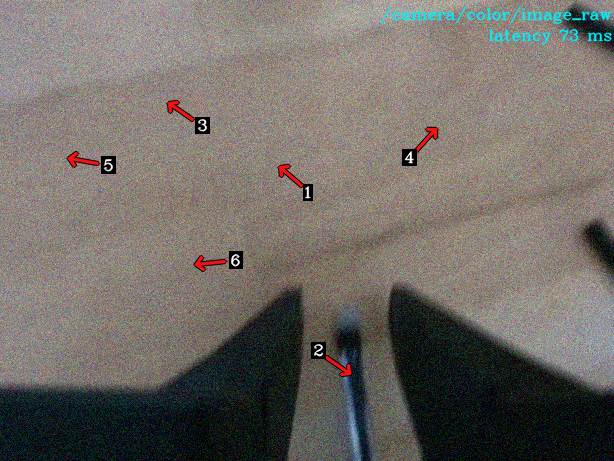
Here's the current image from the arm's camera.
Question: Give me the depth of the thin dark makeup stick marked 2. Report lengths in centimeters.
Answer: 10.4 centimeters

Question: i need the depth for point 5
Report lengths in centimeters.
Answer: 10.7 centimeters

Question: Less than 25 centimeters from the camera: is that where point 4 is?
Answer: yes

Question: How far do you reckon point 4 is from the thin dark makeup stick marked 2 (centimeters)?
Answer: 7.2 centimeters

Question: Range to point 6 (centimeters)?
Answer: 10.5 centimeters

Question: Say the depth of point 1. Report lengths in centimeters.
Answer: 11.3 centimeters

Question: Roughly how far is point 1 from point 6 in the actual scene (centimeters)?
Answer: 3.4 centimeters

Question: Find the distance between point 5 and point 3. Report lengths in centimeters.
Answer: 3.0 centimeters

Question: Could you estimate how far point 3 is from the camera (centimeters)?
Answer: 11.3 centimeters

